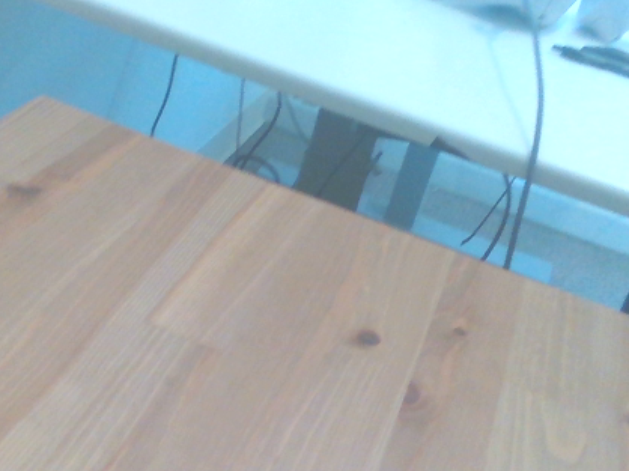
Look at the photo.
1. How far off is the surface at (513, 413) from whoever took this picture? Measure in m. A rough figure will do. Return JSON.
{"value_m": 0.50}
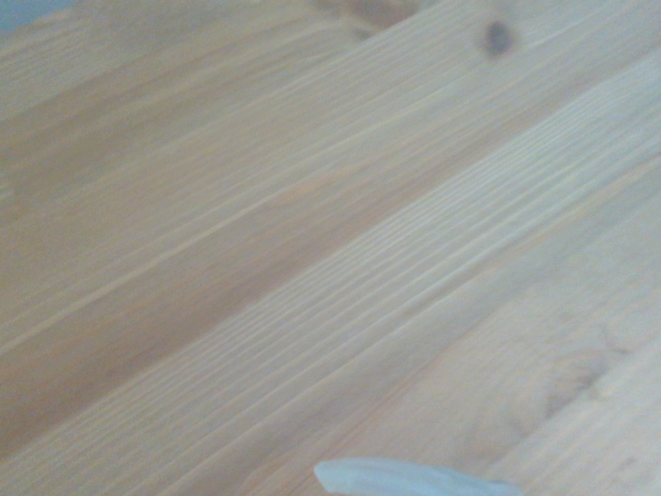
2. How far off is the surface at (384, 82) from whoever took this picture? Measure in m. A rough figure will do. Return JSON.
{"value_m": 0.30}
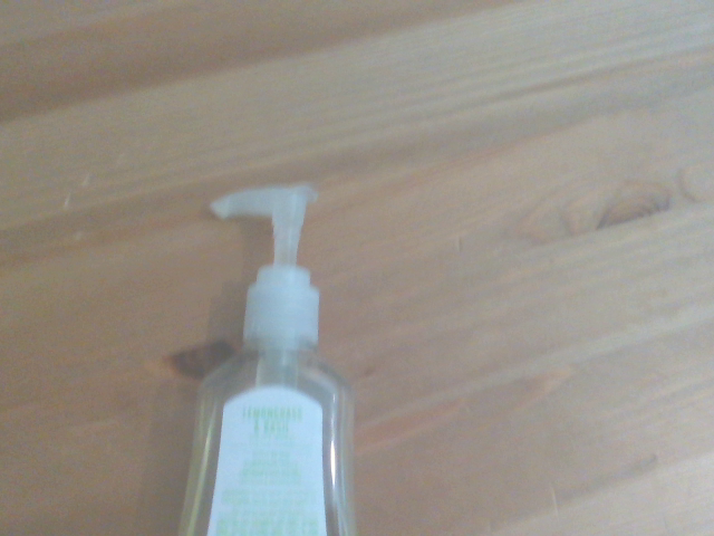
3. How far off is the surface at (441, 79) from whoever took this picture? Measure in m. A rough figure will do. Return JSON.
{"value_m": 0.30}
